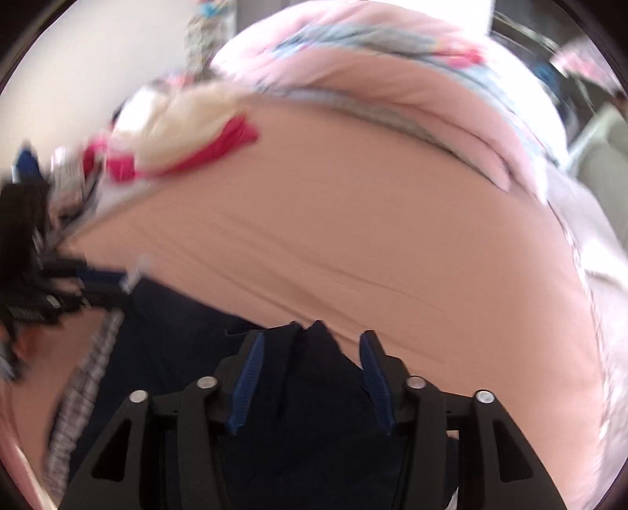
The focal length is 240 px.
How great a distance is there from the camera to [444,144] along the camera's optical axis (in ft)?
1.46

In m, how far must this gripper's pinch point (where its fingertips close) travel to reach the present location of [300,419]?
0.08

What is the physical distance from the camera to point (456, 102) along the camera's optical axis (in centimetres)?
35.7

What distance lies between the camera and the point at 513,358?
20.5cm

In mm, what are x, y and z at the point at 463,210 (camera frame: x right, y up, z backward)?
(269, 112, -364)

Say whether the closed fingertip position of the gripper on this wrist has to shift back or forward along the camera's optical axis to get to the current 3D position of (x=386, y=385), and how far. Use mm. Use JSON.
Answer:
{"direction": "back", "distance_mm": 50}

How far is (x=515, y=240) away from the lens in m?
0.34

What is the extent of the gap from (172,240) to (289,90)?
538 millimetres

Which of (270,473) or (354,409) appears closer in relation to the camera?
(270,473)

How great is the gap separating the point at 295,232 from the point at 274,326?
4.87 inches

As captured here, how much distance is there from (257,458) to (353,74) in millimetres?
676

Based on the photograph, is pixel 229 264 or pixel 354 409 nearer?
pixel 354 409

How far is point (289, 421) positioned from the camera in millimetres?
155

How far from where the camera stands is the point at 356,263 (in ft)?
0.89

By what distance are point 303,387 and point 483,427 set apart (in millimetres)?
141

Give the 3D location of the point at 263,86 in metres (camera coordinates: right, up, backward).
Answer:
(-0.140, 0.527, -0.527)

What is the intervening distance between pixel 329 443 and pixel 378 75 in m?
0.64

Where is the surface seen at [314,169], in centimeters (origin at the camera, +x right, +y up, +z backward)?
(0.1, 17.3, -38.1)

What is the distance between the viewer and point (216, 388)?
0.242 ft

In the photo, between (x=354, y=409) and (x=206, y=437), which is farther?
(x=354, y=409)

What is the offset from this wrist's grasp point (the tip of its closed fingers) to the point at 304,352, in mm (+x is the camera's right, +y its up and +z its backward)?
(-9, -29, -63)

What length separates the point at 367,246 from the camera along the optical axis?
0.29 m

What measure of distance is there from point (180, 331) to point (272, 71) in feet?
2.19

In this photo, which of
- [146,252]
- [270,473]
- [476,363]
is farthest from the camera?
[146,252]

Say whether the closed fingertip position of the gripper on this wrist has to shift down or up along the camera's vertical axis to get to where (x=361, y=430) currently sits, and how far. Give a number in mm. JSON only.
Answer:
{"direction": "down", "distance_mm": 83}

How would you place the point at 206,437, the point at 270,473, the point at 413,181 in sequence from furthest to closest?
the point at 413,181 > the point at 270,473 > the point at 206,437

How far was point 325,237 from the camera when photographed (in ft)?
0.95
